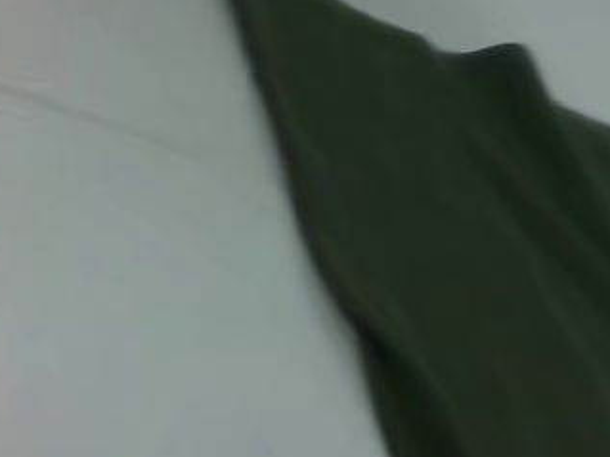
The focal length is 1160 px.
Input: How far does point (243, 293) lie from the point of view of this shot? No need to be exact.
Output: 0.38 meters
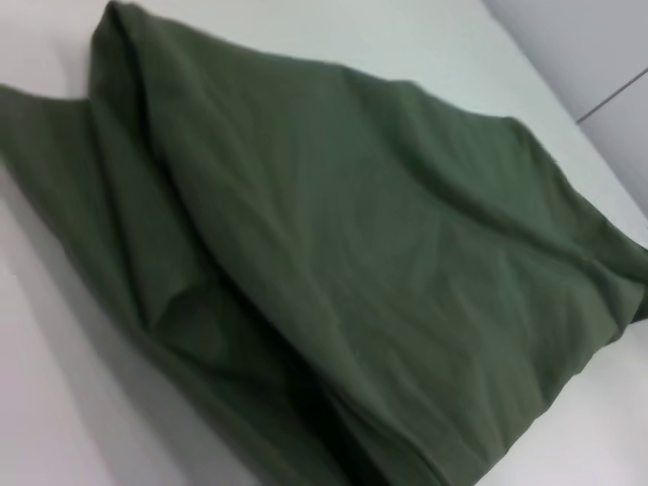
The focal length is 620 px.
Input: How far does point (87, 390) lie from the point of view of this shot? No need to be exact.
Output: 0.20 meters
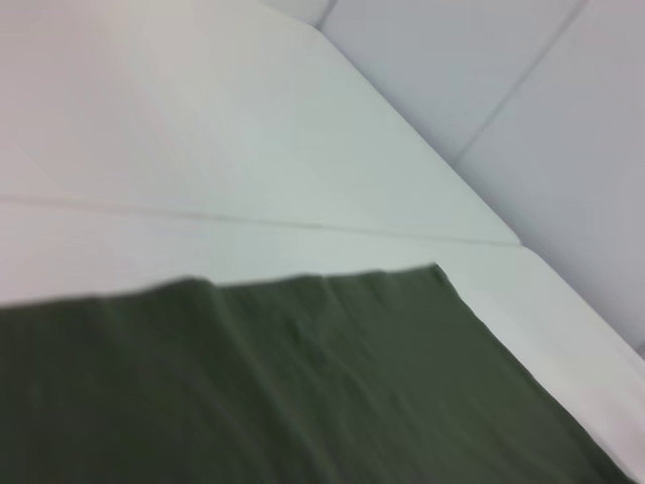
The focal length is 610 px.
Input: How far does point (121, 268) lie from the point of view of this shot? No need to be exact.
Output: 0.36 meters
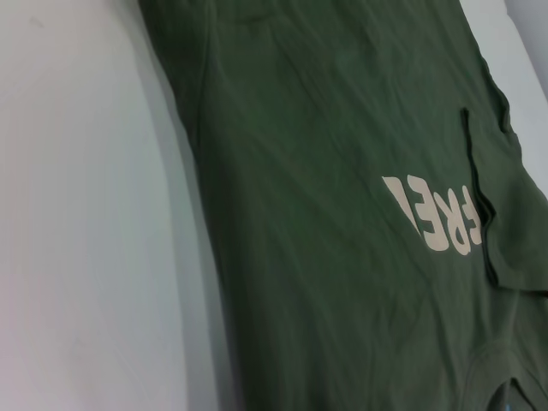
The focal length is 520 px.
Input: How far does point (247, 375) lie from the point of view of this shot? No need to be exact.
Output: 0.19 meters
